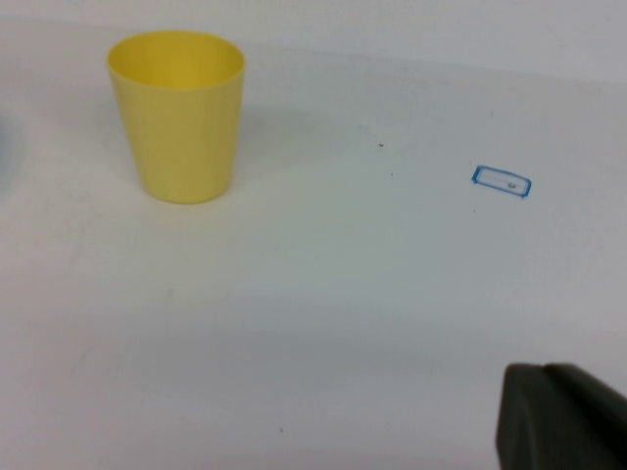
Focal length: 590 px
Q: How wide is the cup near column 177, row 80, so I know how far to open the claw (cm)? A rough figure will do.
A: Probably around 7 centimeters.
